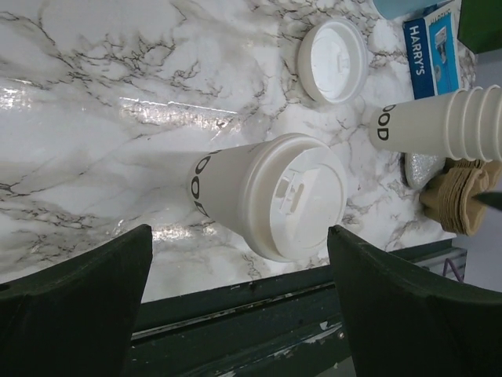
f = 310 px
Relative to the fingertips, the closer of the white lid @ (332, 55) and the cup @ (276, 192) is the cup.
